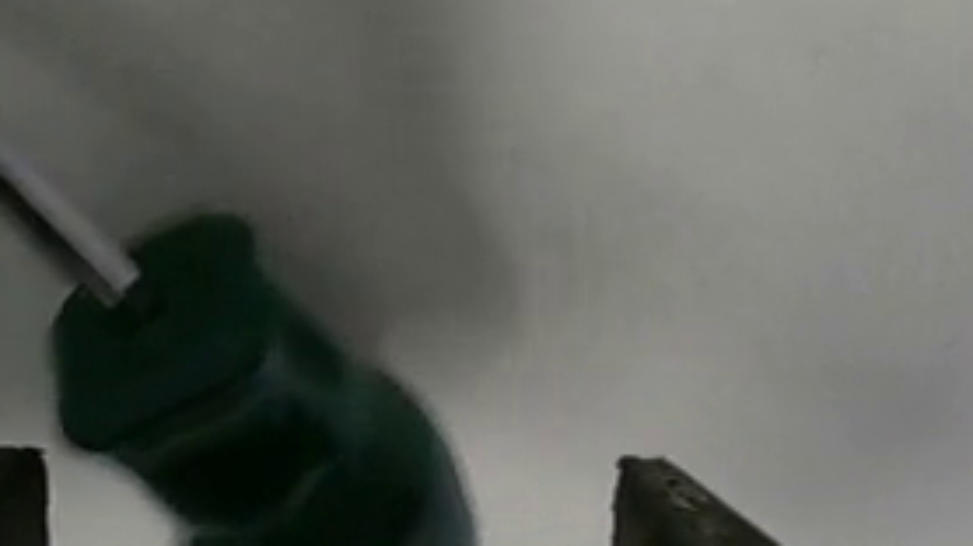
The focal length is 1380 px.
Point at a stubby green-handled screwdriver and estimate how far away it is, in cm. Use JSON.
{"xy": [309, 481], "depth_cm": 14.3}
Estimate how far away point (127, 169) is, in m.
0.137
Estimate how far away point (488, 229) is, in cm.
16.0
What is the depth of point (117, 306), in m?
0.138
